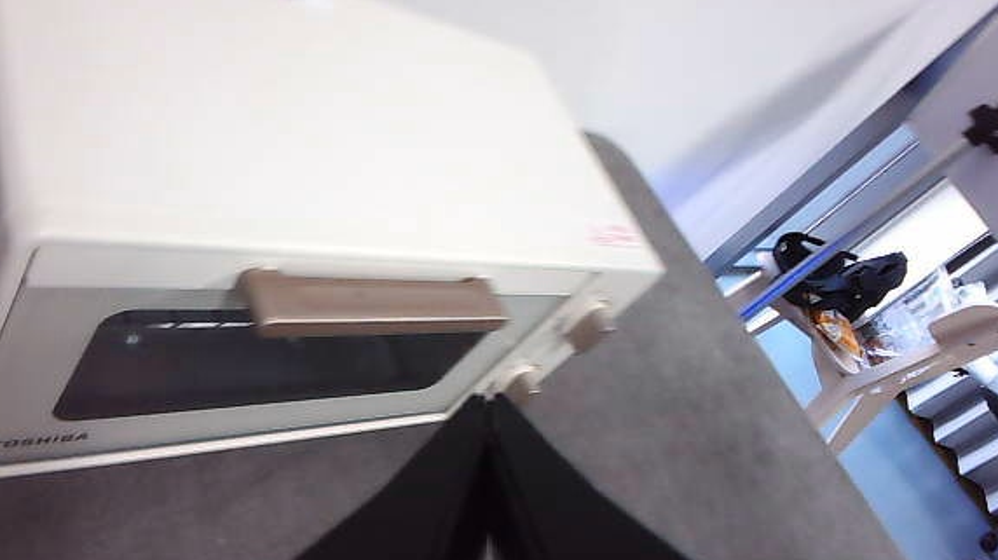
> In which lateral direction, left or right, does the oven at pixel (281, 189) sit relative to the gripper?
left
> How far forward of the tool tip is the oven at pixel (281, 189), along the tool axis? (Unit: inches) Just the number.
8.2
